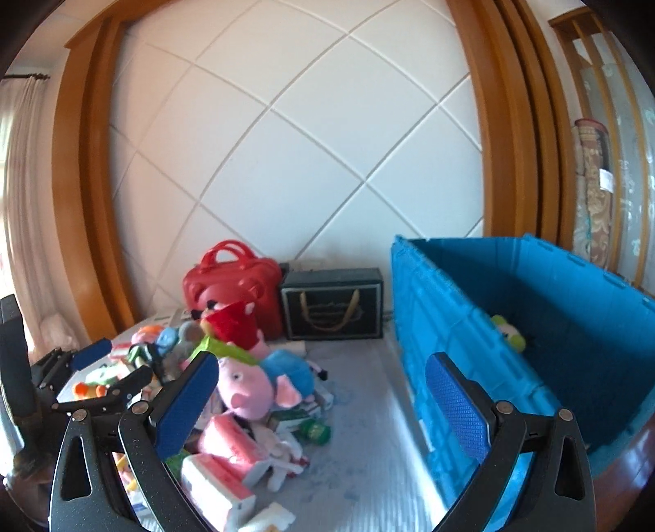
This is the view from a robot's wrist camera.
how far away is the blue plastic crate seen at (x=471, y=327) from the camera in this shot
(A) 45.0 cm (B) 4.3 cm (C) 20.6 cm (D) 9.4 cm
(C) 20.6 cm
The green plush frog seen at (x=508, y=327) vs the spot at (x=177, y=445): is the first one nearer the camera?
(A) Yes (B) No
(B) No
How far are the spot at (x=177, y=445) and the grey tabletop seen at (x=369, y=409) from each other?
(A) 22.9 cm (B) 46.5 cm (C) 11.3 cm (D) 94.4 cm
(B) 46.5 cm
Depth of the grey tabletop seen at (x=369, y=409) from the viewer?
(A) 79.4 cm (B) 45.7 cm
(B) 45.7 cm
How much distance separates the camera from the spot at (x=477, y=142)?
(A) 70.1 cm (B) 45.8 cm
(A) 70.1 cm
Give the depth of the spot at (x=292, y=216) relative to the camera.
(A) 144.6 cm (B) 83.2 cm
(B) 83.2 cm
